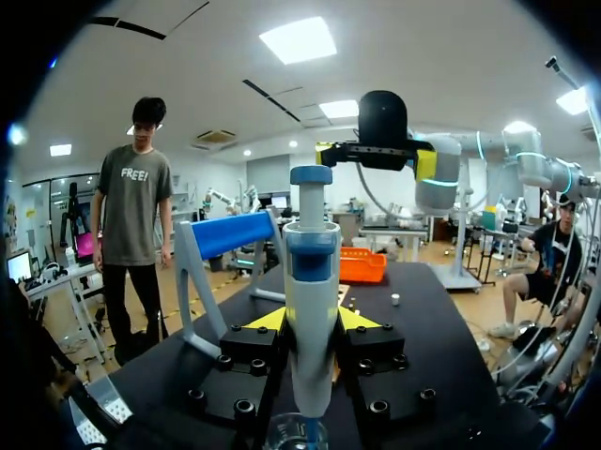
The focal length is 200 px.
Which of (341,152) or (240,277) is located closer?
(341,152)

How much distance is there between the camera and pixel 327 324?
0.309 ft

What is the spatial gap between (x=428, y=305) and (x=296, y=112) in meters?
3.519

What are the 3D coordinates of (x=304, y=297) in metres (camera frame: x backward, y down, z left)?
(-0.091, 0.030, 0.003)

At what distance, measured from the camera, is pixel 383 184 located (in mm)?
5042

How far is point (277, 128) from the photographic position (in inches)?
148.70

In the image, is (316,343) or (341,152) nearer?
(316,343)

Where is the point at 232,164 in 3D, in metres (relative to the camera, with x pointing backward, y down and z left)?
(-5.784, -2.248, 2.500)

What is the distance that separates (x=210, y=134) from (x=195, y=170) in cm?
143.9

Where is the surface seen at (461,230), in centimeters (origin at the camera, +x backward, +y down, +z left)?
(-201.1, -5.5, -192.2)

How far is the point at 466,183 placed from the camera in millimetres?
4259

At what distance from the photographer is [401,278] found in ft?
2.257

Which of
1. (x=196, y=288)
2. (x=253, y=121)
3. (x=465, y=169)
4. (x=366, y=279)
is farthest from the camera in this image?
(x=465, y=169)

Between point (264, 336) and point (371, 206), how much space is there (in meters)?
5.452

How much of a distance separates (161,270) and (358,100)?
437.6cm

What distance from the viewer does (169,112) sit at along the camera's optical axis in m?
2.073

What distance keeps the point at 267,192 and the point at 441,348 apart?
249.14 inches

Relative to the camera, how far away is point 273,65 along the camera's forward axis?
1.586m

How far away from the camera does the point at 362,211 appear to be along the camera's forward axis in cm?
430.1

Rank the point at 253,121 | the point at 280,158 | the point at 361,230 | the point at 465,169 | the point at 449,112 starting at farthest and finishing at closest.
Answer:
1. the point at 280,158
2. the point at 465,169
3. the point at 253,121
4. the point at 449,112
5. the point at 361,230

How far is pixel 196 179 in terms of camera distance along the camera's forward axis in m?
4.515

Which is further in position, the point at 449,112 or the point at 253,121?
the point at 253,121

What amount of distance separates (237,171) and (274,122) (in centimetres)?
314.4
